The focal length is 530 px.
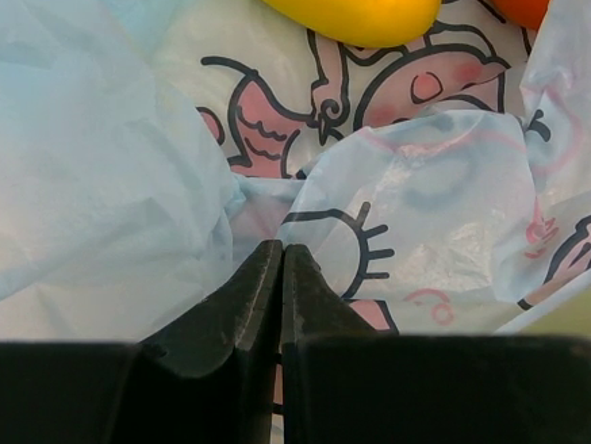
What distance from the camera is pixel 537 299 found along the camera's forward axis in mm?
162

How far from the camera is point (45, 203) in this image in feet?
0.628

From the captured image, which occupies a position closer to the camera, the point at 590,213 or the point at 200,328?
the point at 200,328

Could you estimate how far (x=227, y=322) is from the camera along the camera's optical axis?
0.090 metres

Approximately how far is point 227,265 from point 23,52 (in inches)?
4.71

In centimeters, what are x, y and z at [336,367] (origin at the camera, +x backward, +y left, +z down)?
(-3.4, -0.3, 0.9)

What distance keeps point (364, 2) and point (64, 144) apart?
13.0cm

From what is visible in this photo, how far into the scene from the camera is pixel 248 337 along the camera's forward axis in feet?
0.275

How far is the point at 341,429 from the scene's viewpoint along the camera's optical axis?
0.032 meters

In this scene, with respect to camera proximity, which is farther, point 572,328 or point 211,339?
point 572,328

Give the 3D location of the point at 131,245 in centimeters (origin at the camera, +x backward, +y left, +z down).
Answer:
(-18.6, 5.7, 0.8)

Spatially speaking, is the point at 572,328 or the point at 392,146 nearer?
the point at 392,146

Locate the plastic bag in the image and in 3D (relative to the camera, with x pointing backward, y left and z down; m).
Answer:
(53,131), at (-0.196, 0.090, -0.034)

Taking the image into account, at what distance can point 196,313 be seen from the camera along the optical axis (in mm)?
95

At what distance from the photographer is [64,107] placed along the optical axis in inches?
7.76

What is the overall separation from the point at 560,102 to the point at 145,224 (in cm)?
14.7

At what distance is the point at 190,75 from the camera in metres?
0.221

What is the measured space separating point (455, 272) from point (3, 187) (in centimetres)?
16.2
